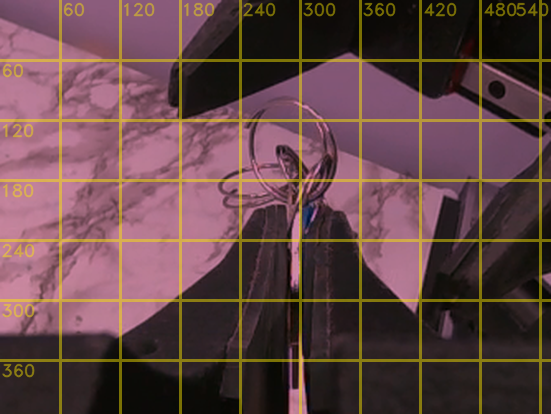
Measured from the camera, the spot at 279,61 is 189 mm away.
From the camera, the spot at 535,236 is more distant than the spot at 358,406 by 99 mm.
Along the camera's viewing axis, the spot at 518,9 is 185 mm out.
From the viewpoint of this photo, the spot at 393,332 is 79 mm away.
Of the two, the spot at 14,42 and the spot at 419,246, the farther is the spot at 14,42.
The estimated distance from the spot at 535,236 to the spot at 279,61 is 92 mm.
